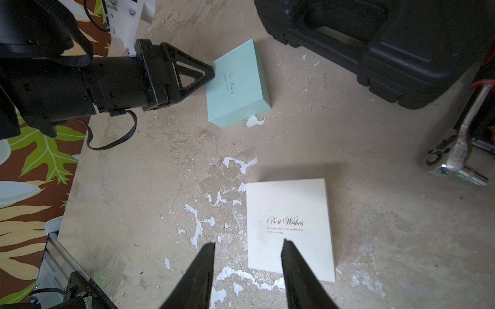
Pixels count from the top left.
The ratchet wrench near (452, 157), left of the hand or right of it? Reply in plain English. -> Right, judging by the image.
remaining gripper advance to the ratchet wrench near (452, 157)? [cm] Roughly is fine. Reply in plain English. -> It's 7 centimetres.
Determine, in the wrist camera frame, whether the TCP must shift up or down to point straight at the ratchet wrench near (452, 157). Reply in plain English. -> Shift up.
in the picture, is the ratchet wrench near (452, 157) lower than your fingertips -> No.
